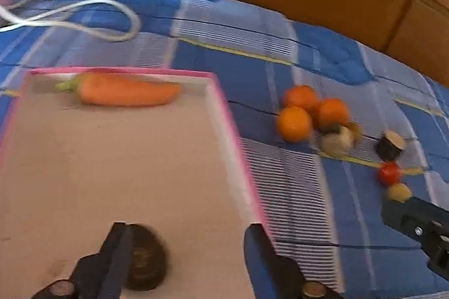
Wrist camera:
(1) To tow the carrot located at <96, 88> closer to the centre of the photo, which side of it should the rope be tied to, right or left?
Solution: Right.
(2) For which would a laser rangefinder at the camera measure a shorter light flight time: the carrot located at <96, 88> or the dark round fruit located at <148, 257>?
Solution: The dark round fruit.
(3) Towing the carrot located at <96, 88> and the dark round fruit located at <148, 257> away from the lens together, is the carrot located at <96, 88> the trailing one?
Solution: No.
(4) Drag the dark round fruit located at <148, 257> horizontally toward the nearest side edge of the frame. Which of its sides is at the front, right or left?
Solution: Left.
